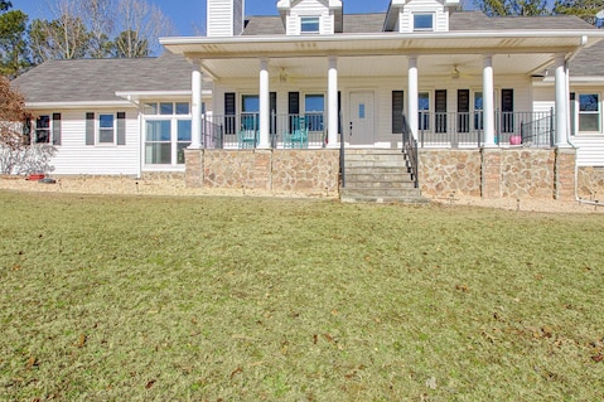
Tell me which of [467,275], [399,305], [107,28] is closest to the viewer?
[399,305]

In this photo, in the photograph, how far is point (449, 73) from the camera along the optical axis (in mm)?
14306

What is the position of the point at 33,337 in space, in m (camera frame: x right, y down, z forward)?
(-1.85, 0.94, 3.00)

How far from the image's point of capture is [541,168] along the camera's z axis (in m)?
11.1

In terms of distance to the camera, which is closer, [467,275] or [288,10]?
[467,275]

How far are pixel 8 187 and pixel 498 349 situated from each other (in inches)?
484

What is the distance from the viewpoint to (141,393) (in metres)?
2.50

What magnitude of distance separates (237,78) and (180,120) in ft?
8.86

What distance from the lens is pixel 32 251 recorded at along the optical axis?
465 cm

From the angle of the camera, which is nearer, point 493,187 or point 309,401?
point 309,401

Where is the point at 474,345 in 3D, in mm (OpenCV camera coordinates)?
(1269, 1061, 3094)

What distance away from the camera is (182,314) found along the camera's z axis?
3.41m

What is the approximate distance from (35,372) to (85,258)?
2.01m

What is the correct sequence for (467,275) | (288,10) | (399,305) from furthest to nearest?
(288,10) → (467,275) → (399,305)

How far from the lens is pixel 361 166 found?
1122cm

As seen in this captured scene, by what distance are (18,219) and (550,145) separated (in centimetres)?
1301

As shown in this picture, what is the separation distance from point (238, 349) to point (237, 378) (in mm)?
307

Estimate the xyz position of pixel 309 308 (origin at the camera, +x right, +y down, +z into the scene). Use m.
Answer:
(0.07, 0.90, 3.60)

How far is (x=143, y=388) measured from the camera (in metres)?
2.54

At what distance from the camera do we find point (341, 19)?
15203 millimetres

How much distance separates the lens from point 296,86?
49.9 ft

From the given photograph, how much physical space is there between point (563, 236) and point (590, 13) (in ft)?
88.9

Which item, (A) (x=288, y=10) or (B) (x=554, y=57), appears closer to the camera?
(B) (x=554, y=57)
